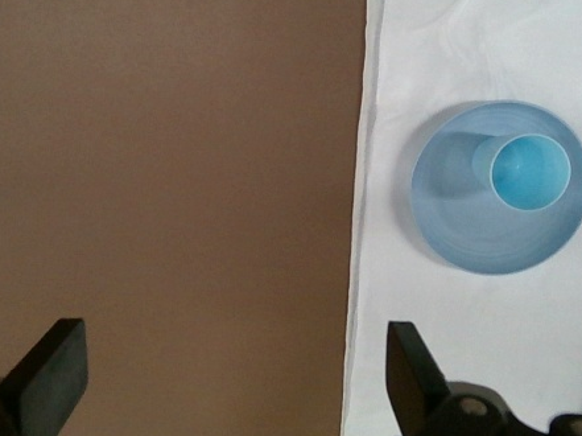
<question>If someone assumed the blue cup was exactly as large as the blue plate at pixel (485,237), would they overestimate or underestimate the size of the blue cup?</question>
<answer>overestimate</answer>
<question>Would someone be mistaken to describe the blue plate at pixel (485,237) as smaller than the blue cup?</question>
<answer>yes</answer>
<question>Suppose a sheet of paper hides the photo's left half. Would most of the blue cup be hidden?</question>
<answer>no</answer>
